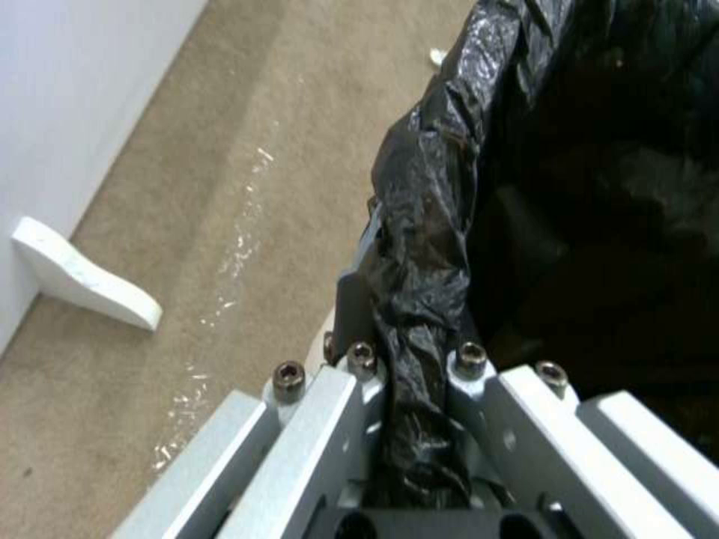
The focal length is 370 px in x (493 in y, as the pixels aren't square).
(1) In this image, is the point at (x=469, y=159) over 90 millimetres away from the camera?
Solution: yes
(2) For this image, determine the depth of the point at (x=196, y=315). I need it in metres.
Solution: I'd estimate 0.522 metres.
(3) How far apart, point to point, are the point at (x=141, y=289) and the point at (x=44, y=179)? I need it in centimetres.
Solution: 14.7 centimetres or so.
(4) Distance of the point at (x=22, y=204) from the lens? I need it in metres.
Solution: Close to 0.393 metres.
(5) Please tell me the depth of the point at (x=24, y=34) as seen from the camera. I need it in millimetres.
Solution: Somewhere near 346 millimetres.
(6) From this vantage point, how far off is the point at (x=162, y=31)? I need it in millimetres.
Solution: 597 millimetres.
